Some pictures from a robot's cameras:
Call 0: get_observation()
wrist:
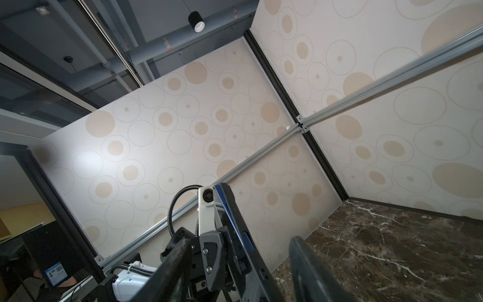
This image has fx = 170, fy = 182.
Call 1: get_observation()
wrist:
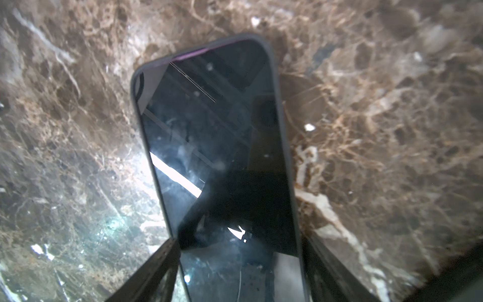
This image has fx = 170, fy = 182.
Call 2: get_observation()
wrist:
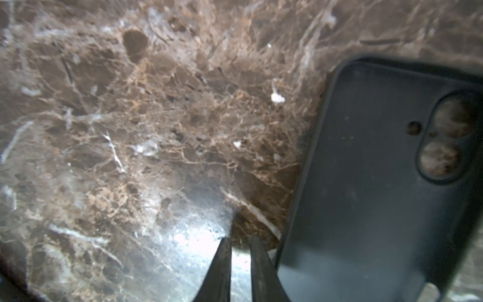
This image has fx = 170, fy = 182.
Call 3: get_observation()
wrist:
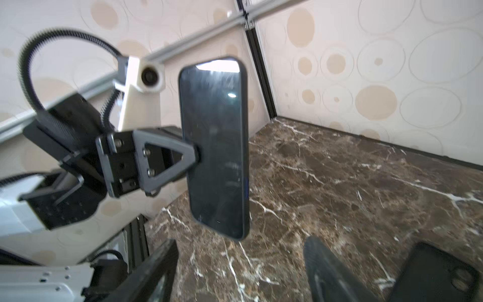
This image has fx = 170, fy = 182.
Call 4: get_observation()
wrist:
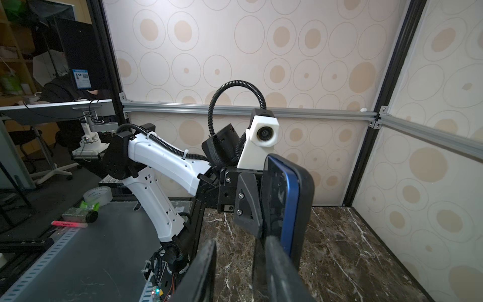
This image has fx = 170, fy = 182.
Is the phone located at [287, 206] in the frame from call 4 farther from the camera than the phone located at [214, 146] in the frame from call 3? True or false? false
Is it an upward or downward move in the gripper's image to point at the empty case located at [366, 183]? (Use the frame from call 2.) up
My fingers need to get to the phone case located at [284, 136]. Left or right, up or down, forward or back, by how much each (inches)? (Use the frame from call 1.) right: 0.9 in / up: 2.2 in / forward: 0.6 in
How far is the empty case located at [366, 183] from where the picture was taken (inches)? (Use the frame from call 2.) 3.3 in
